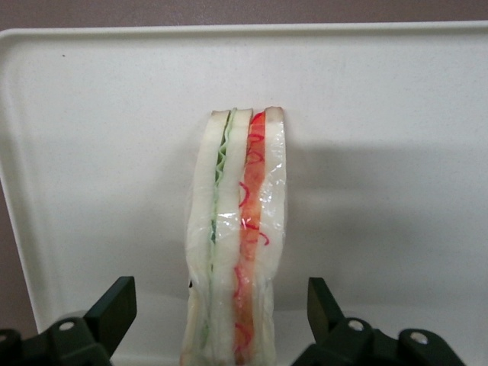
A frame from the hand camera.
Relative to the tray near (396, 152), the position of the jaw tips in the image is lower.
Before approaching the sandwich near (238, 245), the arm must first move 0.9 cm to the right and 3.2 cm up.
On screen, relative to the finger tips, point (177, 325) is lower.
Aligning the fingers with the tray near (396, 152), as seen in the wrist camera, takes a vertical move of 6.9 cm up.
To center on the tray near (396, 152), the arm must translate right.
